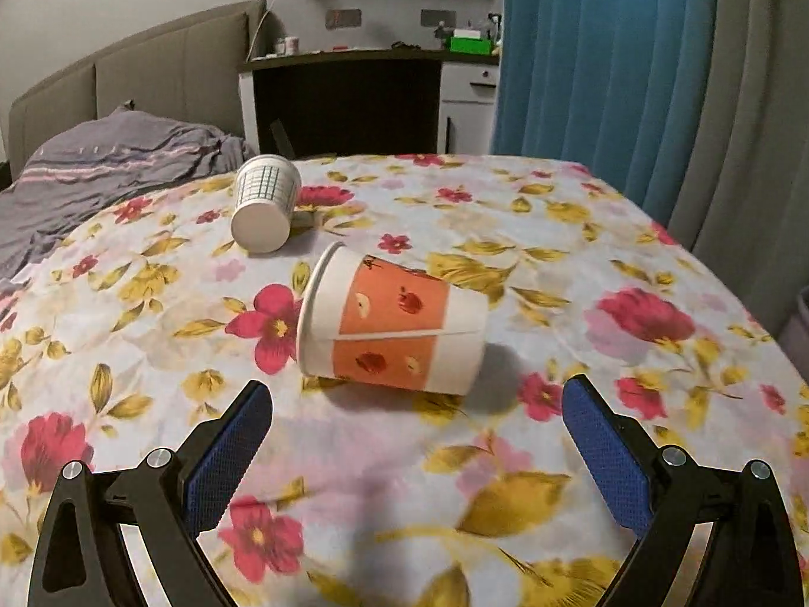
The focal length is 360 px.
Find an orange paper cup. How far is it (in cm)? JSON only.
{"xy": [377, 321], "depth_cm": 15.3}
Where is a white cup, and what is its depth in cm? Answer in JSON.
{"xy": [268, 180], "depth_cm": 28.4}
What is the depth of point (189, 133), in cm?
110.1
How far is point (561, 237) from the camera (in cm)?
33.1
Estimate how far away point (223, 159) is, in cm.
105.4
